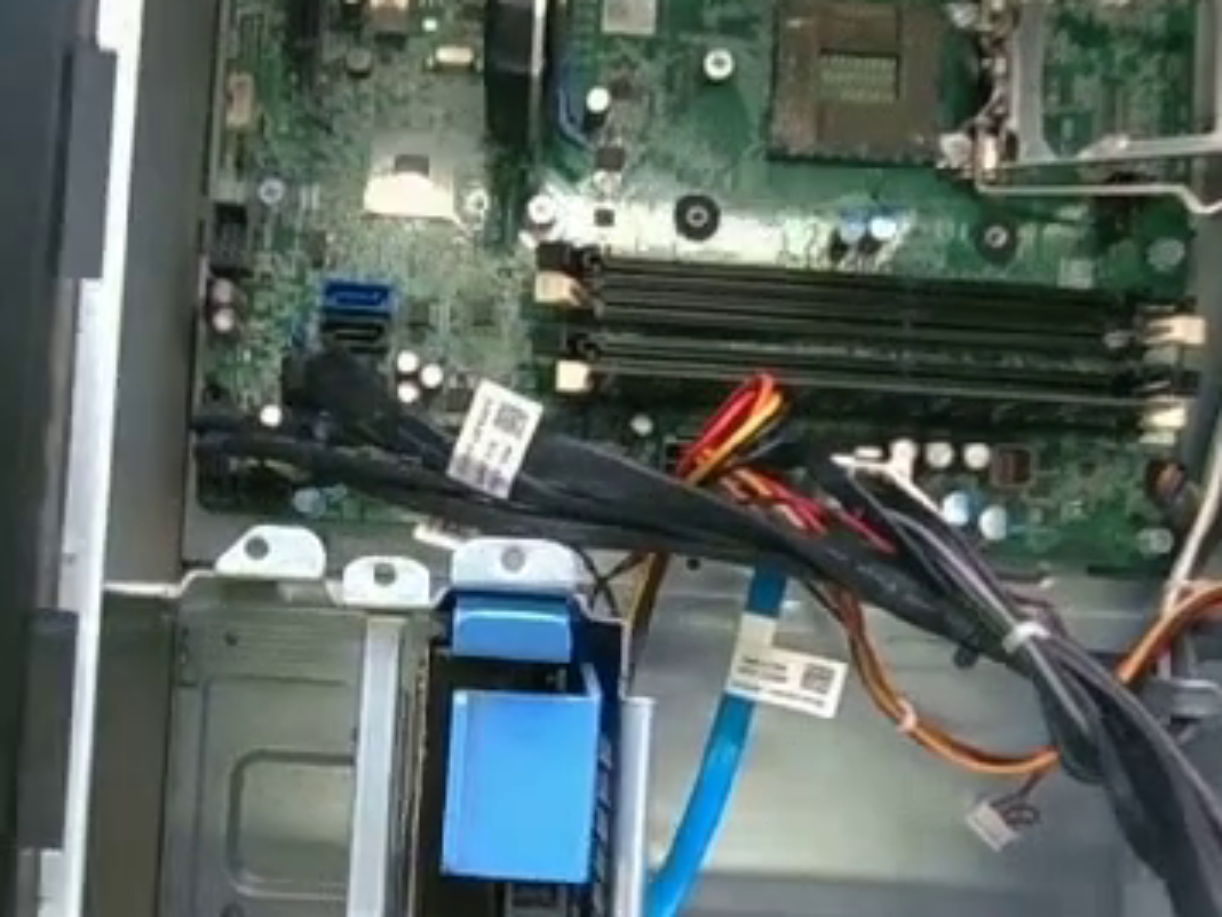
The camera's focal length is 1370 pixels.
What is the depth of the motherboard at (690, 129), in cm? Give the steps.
Physical size ≈ 22.0 cm
Edges: (220, 108), (1125, 149)
Size in the image = √((1125 - 220)² + (149 - 108)²) = 906 px
Depth = focal length × physical size / size in the image = 1370 × 22.0 / 906 = 33.3 cm
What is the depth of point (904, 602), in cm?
28.0
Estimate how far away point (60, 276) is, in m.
0.179
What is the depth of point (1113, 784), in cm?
26.2
